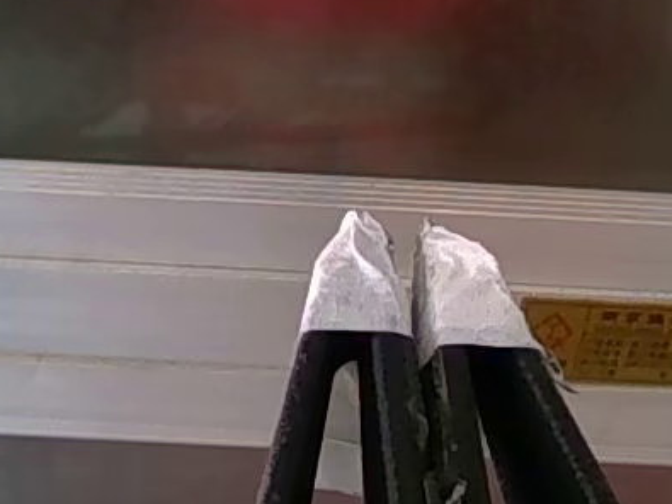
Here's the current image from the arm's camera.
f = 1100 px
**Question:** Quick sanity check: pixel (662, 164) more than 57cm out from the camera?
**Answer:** no

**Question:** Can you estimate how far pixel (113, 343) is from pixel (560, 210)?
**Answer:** 14.1cm

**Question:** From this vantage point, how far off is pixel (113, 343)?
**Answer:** 33.8cm

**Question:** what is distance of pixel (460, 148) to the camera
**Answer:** 31.9cm

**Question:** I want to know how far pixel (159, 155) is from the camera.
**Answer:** 31.9cm

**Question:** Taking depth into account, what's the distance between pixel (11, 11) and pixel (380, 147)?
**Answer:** 10.8cm

